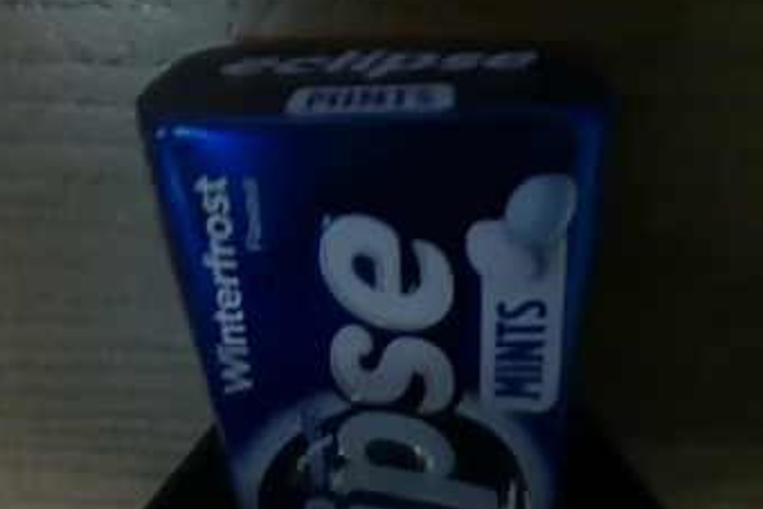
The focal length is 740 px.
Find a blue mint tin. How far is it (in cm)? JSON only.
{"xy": [374, 174], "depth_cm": 5.7}
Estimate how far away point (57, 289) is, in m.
0.09
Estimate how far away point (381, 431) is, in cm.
6.5
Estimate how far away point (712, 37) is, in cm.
7.7
